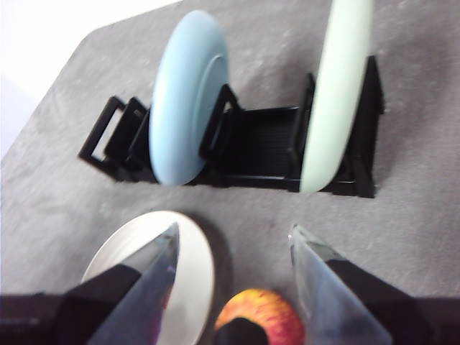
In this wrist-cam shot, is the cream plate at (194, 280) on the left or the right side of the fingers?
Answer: left
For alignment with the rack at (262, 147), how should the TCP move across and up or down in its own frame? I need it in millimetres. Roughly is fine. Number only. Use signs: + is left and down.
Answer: -36, +52
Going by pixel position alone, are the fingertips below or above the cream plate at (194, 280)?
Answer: above
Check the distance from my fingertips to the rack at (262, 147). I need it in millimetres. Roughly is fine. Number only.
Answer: 299
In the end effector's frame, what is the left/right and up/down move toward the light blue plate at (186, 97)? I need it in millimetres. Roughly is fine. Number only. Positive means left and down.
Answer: +45, -28
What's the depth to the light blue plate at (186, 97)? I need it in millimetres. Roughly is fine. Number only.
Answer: 297
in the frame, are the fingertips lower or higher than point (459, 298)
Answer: higher
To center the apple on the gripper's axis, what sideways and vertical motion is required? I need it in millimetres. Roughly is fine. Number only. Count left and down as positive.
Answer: -21, +129
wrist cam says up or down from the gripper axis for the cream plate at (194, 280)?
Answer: down
